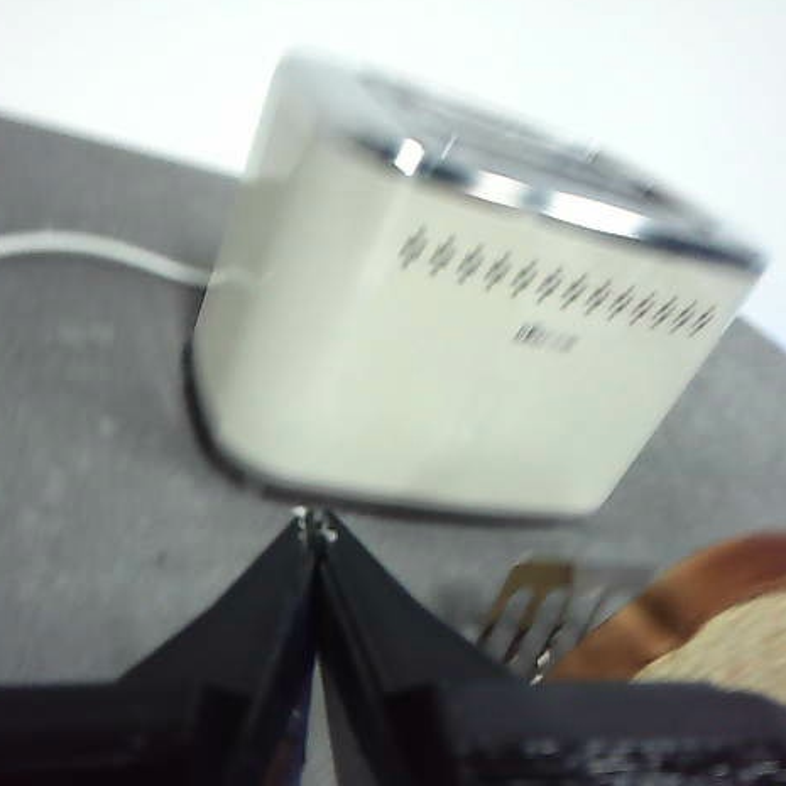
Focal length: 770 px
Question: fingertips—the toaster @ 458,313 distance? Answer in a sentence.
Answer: The distance separating the toaster @ 458,313 from the fingertips is 8.2 inches.

